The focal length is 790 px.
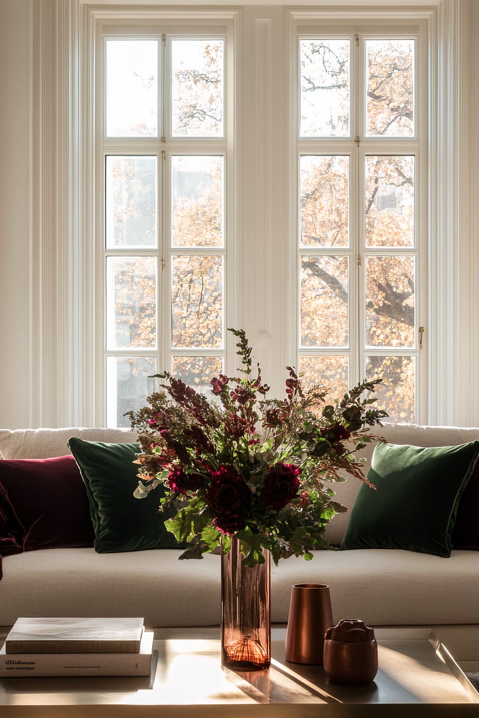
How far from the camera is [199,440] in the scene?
157 cm

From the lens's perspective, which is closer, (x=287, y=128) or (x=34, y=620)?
(x=34, y=620)

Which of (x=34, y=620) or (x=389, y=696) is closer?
(x=389, y=696)

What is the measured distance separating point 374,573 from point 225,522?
102cm

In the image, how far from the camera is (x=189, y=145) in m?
3.88

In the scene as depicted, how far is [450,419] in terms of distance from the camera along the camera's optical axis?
12.3 feet

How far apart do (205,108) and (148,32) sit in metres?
0.47

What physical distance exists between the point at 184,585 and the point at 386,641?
717 mm

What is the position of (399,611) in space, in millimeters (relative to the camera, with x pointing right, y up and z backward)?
(476, -754, -2332)

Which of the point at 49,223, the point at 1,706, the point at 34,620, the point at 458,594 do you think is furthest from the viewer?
the point at 49,223

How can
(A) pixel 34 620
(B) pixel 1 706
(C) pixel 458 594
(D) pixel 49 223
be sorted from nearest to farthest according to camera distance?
(B) pixel 1 706
(A) pixel 34 620
(C) pixel 458 594
(D) pixel 49 223

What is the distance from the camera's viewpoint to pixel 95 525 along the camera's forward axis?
2.69 metres

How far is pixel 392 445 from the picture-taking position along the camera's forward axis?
9.59 ft

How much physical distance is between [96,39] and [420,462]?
263 centimetres

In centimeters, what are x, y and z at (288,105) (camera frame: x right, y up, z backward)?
(24, 124, -384)

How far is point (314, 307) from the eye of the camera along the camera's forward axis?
388cm

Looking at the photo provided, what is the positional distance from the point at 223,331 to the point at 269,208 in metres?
0.64

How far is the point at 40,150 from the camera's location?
370 centimetres

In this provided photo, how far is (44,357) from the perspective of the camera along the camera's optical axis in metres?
3.70

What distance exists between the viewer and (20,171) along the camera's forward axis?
3705mm

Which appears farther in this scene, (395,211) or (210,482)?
(395,211)

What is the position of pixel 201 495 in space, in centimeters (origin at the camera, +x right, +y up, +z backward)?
(-8, -27, -157)

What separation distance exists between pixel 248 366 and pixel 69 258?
231cm
